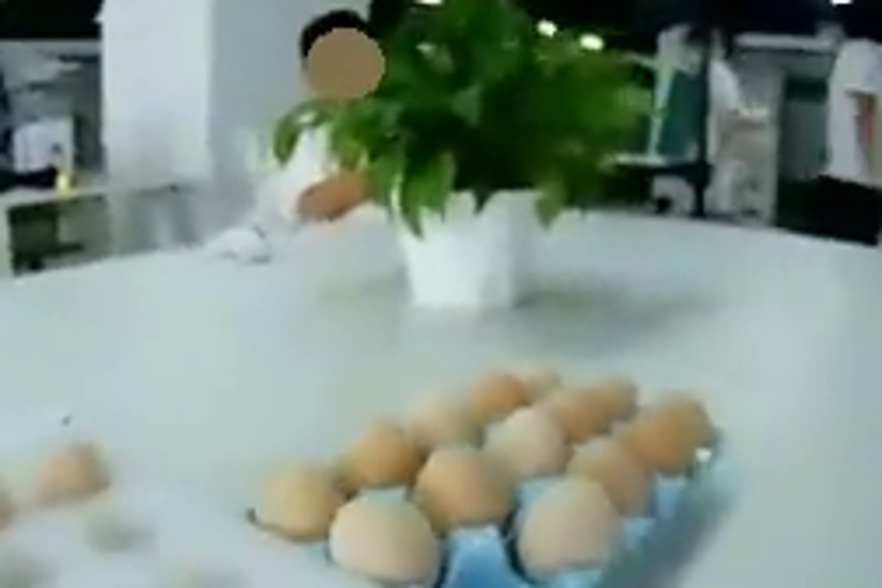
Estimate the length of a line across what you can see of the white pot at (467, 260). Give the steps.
Physical size ≈ 14.2 cm
Edge pixels: (404, 252), (530, 252)
Size in the image = 530 − 404 = 126 px
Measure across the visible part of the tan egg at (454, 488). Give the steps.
Physical size ≈ 4.1 cm
Edge pixels: (414, 488), (512, 488)
Size in the image = 512 − 414 = 98 px
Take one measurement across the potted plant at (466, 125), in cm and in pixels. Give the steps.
Physical size ≈ 26.7 cm
Edge pixels: (385, 37), (554, 219)
Size in the image = √((554 − 385)² + (219 − 37)²) = 248 px
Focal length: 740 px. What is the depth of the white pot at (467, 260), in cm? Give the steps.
Distance = focal length × physical size / size in the image = 740 × 14.2 / 126 = 83.4 cm
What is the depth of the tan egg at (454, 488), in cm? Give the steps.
Distance = focal length × physical size / size in the image = 740 × 4.1 / 98 = 31.0 cm
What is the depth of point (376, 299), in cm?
83.9
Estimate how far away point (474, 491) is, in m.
0.302
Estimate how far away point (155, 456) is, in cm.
43.3
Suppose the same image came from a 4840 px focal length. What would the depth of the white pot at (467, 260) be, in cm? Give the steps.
Distance = focal length × physical size / size in the image = 4840 × 14.2 / 126 = 545.5 cm
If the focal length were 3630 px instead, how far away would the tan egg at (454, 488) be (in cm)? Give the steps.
Distance = focal length × physical size / size in the image = 3630 × 4.1 / 98 = 151.9 cm
